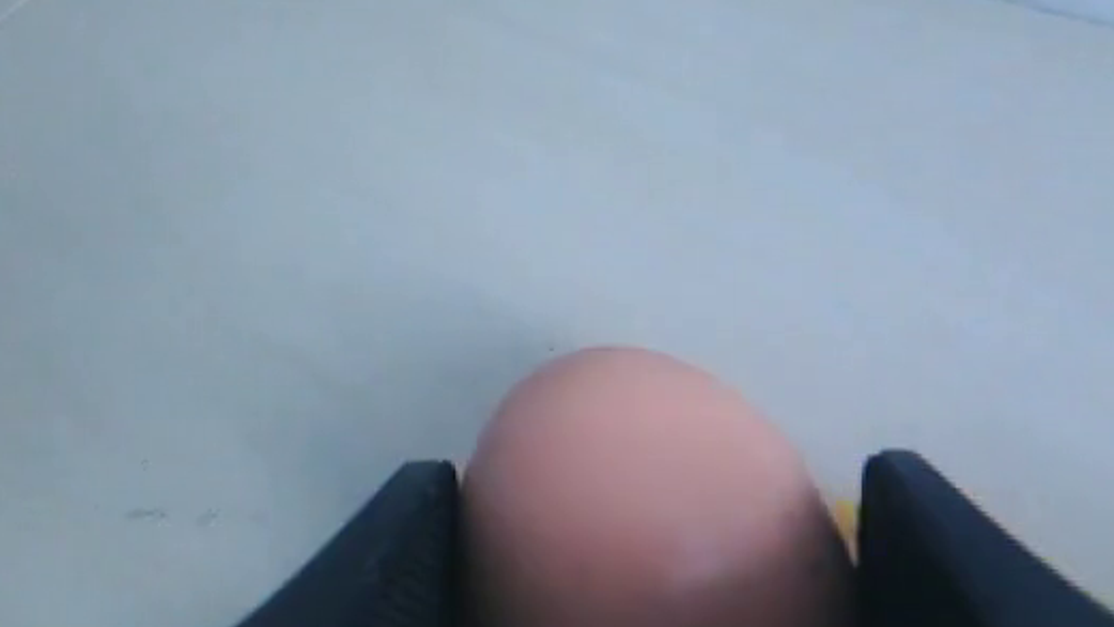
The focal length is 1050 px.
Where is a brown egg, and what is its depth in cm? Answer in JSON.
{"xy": [659, 570], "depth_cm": 10.0}
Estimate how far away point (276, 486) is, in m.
0.371
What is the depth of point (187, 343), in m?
0.424
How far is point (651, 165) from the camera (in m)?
0.426
